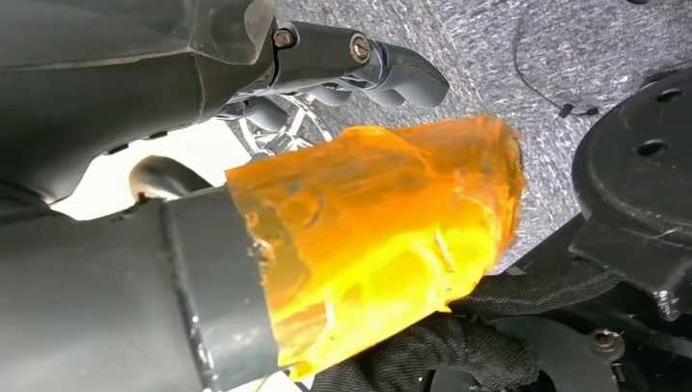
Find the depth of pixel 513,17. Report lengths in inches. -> Approx. 26.8 in
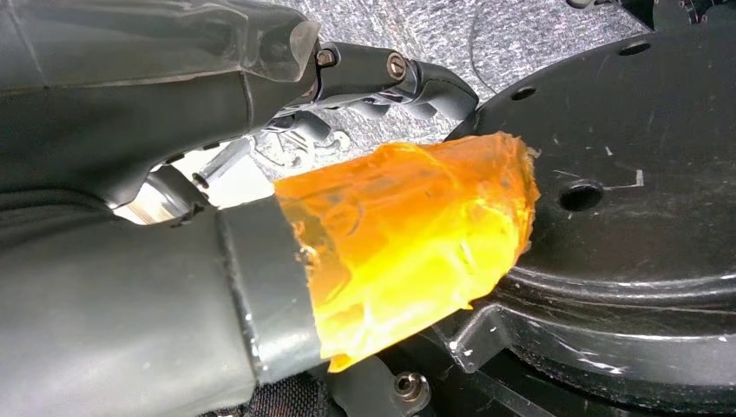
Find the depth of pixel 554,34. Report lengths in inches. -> Approx. 23.2 in
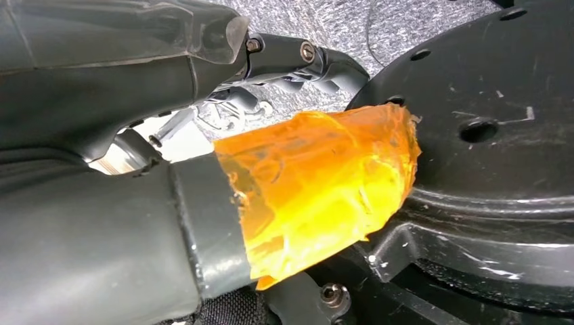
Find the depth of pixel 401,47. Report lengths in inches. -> Approx. 25.1 in
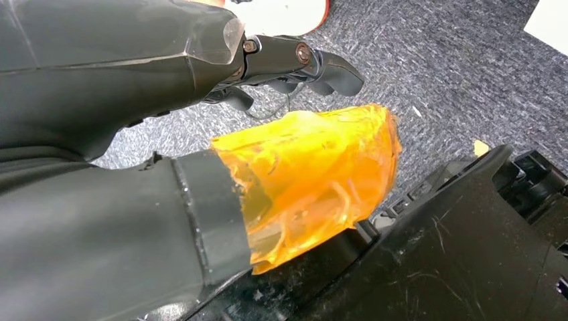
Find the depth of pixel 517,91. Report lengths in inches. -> Approx. 21.3 in
